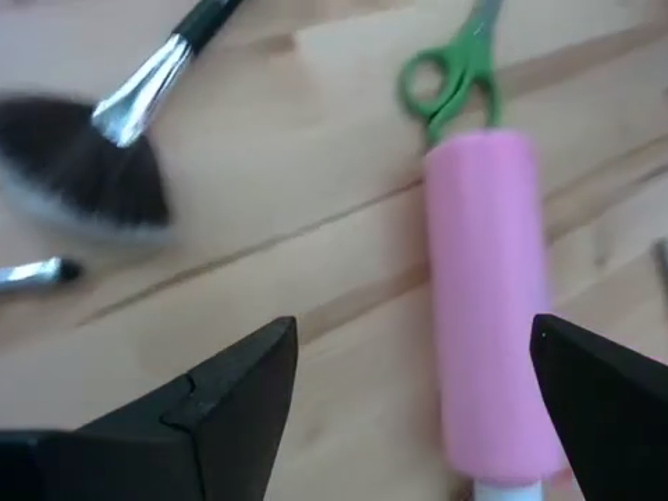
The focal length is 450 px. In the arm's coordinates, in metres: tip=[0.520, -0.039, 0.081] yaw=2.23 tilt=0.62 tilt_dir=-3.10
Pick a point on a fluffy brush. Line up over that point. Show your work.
Fluffy brush: pixel (80, 176)
Where the gripper would land: (319, 327)
Error right in the image ≈ -0.090 m
Error up in the image ≈ 0.053 m
Image right, in the arm's axes = (cos(yaw), sin(yaw)) = (cos(2.23), sin(2.23)) = (-0.612, 0.790)
Image up, in the arm's axes = (-sin(yaw), cos(yaw)) = (-0.790, -0.612)
Move = error right · image right + error up · image up = -0.090 · (-0.612, 0.790) + 0.053 · (-0.790, -0.612) = (0.013, -0.104) m
Target = tip + move = (0.520, -0.039) + (0.013, -0.104) = (0.533, -0.143) m
Distance to move = √(0.013² + (-0.104)²) = 0.105 m
Already lined up (within 0.02 m)? 0.105 ≥ 0.02, so no
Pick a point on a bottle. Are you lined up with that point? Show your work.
Bottle: pixel (491, 301)
Where the gripper would land: (319, 327)
Error right in the image ≈ 0.056 m
Error up in the image ≈ 0.010 m
Image right, in the arm's axes = (cos(yaw), sin(yaw)) = (cos(2.23), sin(2.23)) = (-0.612, 0.790)
Image up, in the arm's axes = (-sin(yaw), cos(yaw)) = (-0.790, -0.612)
Move = error right · image right + error up · image up = 0.056 · (-0.612, 0.790) + 0.010 · (-0.790, -0.612) = (-0.042, 0.038) m
Target = tip + move = (0.520, -0.039) + (-0.042, 0.038) = (0.478, -0.001) m
Distance to move = √((-0.042)² + 0.038²) = 0.057 m
Lined up (within 0.02 m)? 0.057 ≥ 0.02, so no
